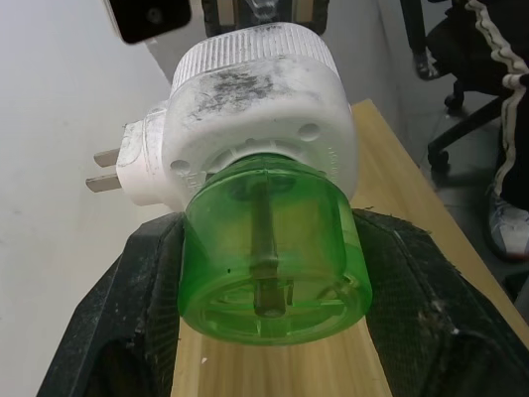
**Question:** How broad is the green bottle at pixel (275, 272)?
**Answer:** 3.7 centimetres

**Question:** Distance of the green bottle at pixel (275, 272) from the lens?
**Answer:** 7.1 centimetres

